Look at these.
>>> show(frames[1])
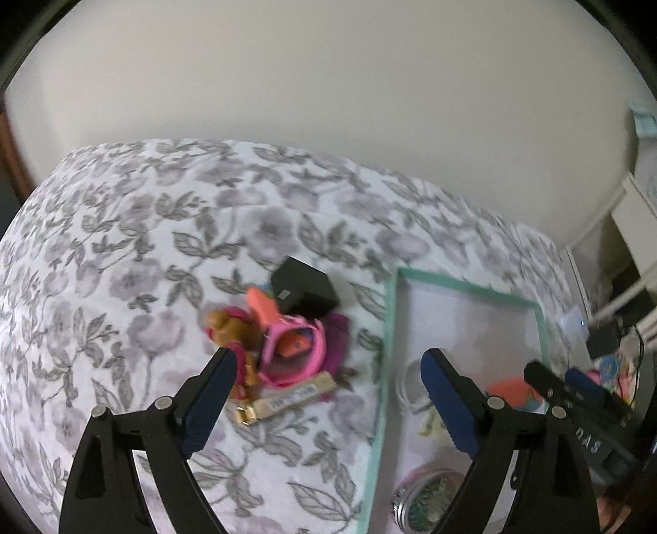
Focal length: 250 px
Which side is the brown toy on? Left.
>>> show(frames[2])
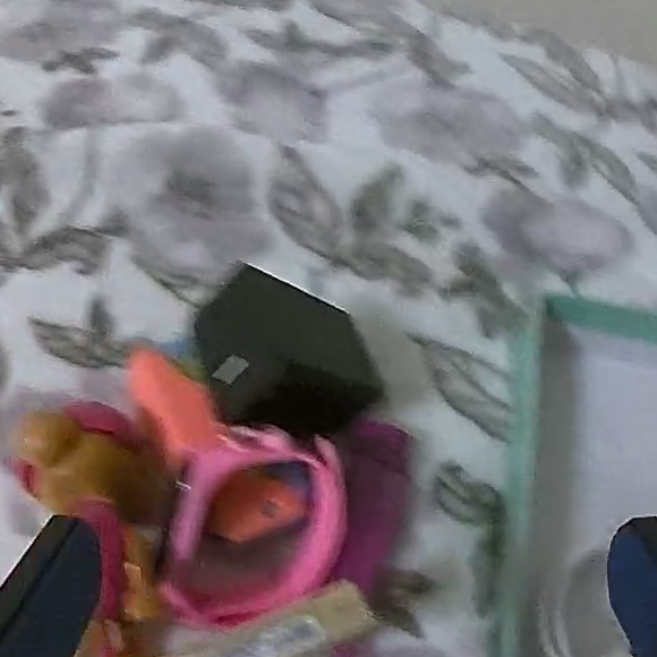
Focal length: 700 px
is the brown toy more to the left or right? Left.
